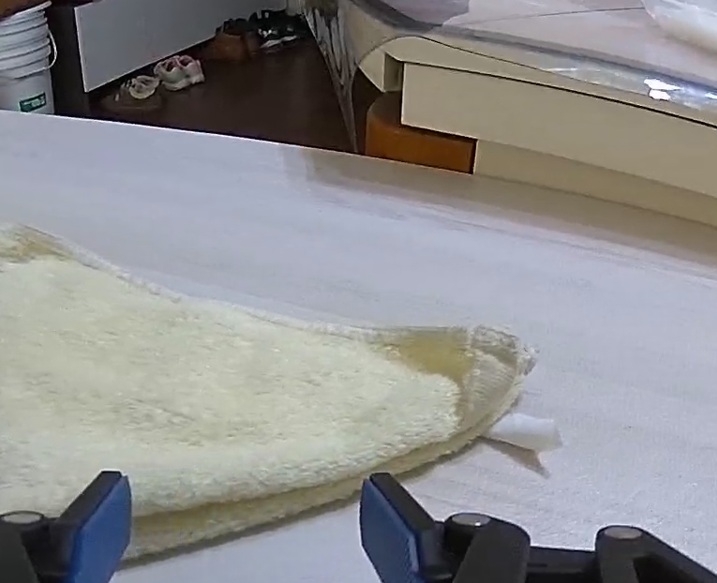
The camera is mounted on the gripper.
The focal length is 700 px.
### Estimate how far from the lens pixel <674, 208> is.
398 mm

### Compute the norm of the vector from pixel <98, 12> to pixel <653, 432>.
2195 mm

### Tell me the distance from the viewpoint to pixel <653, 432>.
246 mm

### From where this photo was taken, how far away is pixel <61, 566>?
81 mm

